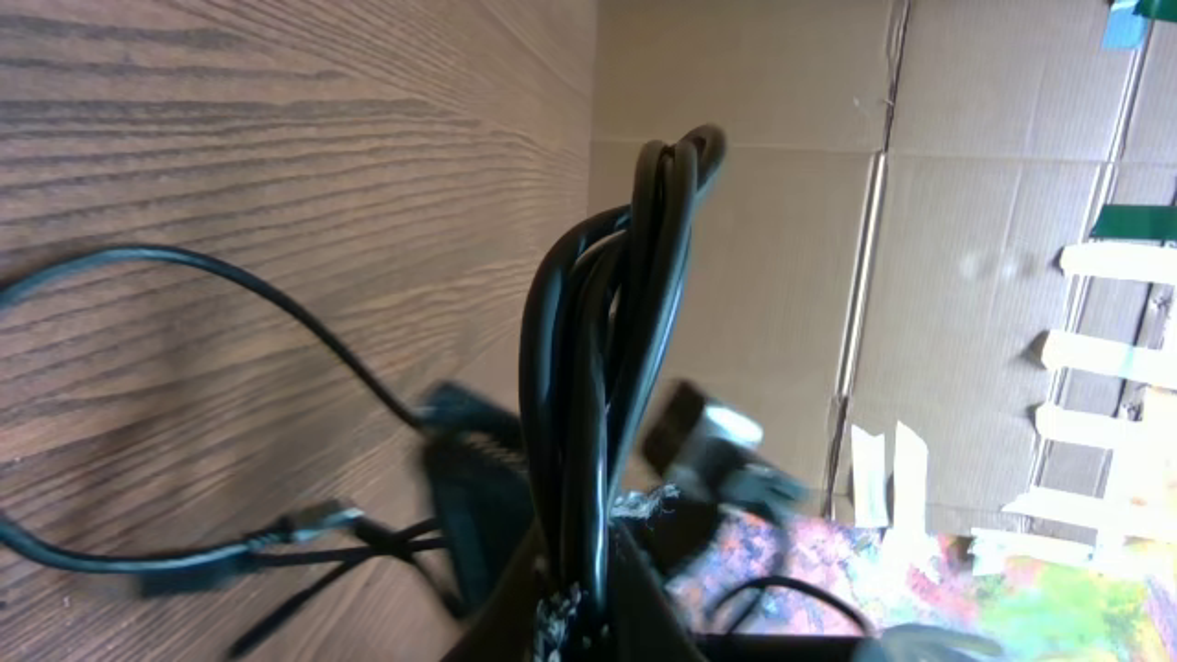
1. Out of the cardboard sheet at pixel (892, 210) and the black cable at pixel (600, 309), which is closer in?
The black cable.
